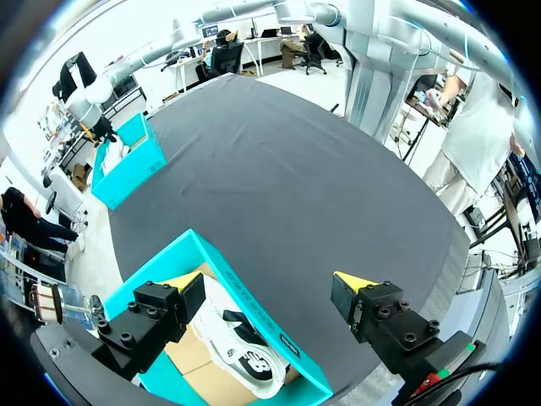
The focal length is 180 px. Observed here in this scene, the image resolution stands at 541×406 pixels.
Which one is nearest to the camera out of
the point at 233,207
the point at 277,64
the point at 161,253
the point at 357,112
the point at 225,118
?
the point at 161,253

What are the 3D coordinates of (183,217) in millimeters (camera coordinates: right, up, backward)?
(-240, -29, -461)

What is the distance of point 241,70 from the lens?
2862 millimetres

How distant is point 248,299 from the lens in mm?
288

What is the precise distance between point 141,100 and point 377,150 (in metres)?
3.410

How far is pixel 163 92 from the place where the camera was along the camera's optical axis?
2230mm

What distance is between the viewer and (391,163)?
501mm

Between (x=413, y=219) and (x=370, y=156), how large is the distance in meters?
0.255

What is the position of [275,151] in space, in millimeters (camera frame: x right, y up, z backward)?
(22, 176, -548)

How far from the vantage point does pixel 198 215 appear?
0.461 m

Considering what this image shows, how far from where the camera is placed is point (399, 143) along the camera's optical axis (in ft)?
5.136

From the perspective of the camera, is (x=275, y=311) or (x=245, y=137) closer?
(x=275, y=311)

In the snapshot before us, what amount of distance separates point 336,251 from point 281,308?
0.589 ft

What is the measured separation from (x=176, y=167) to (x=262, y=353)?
0.601m

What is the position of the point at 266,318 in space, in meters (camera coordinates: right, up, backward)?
(-0.005, -0.205, -0.285)

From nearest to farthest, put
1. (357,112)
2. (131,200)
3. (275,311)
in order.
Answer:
(275,311)
(131,200)
(357,112)

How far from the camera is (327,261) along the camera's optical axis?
37.9 centimetres

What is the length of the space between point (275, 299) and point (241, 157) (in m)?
0.421

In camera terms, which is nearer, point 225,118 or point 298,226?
point 298,226

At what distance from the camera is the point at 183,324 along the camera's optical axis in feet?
0.232

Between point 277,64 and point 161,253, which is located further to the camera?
point 277,64

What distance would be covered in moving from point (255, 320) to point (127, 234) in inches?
20.14

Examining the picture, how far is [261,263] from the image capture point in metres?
0.390
